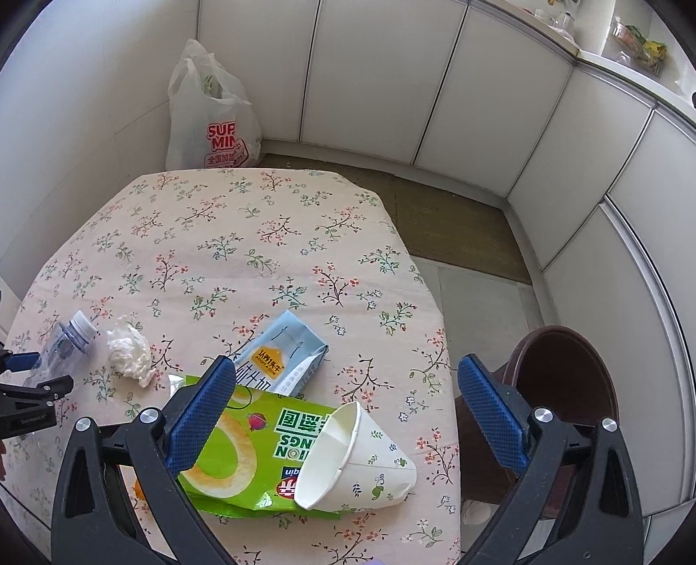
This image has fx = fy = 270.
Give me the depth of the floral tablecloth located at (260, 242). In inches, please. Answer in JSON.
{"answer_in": 13.0}
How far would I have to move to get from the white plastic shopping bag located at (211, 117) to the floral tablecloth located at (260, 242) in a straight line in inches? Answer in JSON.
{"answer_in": 22.0}
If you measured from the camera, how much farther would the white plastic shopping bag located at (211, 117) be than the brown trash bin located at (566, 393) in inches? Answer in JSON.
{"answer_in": 10.8}
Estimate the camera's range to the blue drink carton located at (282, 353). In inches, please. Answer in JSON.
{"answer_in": 8.8}
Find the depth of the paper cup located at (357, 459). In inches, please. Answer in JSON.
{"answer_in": 6.0}
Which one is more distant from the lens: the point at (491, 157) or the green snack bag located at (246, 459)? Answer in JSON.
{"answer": "point at (491, 157)"}
